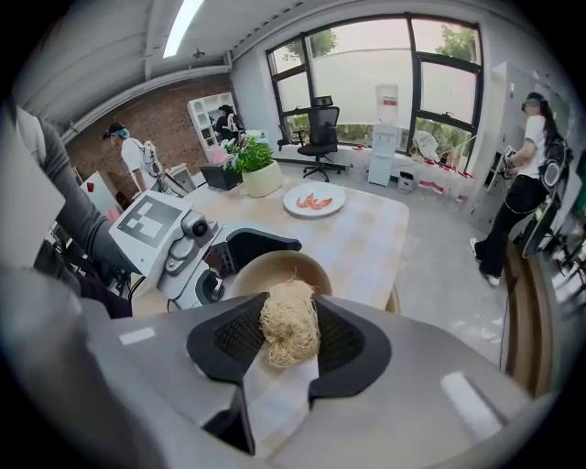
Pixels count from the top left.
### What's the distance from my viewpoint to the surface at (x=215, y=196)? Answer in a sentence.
Looking through the camera, the surface at (x=215, y=196) is about 474 millimeters away.

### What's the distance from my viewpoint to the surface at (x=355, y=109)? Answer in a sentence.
Looking through the camera, the surface at (x=355, y=109) is about 1678 millimeters away.

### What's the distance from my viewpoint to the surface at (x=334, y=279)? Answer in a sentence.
Looking through the camera, the surface at (x=334, y=279) is about 192 millimeters away.

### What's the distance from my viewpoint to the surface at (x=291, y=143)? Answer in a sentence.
Looking through the camera, the surface at (x=291, y=143) is about 2832 millimeters away.

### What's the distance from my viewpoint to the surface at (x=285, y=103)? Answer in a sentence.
Looking through the camera, the surface at (x=285, y=103) is about 2376 millimeters away.

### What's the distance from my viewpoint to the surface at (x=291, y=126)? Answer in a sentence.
Looking through the camera, the surface at (x=291, y=126) is about 2686 millimeters away.

